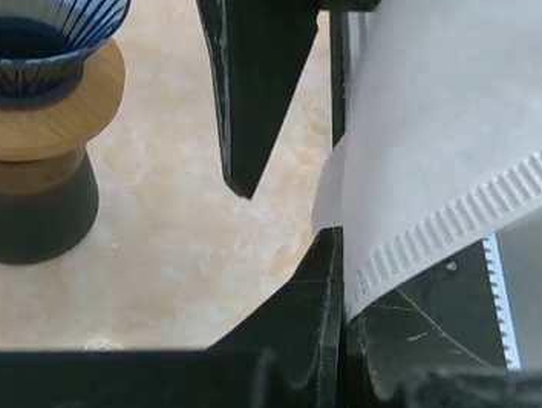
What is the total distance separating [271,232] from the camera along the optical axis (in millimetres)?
459

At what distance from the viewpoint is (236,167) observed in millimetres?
182

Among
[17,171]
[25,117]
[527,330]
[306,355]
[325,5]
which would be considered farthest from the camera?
[527,330]

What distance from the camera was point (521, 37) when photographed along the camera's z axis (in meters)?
0.10

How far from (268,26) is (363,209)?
0.315 ft

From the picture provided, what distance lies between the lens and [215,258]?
436mm

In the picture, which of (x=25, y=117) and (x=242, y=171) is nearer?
(x=242, y=171)

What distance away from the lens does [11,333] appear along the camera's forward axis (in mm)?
376

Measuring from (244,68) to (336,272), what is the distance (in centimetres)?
8.4

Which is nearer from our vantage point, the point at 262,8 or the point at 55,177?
the point at 262,8

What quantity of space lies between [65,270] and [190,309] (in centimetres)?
8.4

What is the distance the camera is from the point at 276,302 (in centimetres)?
9.9

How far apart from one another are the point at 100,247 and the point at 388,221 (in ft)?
1.13

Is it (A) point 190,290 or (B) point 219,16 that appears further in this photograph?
(A) point 190,290

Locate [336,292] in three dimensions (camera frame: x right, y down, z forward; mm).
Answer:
(11, 15, 104)

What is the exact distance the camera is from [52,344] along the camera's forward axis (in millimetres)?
379

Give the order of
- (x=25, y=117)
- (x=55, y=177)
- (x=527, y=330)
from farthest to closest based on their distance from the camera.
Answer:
1. (x=527, y=330)
2. (x=55, y=177)
3. (x=25, y=117)

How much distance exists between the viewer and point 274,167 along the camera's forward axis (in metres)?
0.49

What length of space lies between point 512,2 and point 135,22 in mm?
472

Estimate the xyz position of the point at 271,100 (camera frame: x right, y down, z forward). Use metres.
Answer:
(0.001, -0.033, 0.193)

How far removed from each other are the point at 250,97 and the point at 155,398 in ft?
0.50

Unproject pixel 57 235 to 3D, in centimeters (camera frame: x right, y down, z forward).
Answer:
(-13.1, 1.9, 38.8)

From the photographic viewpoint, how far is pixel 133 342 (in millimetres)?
392
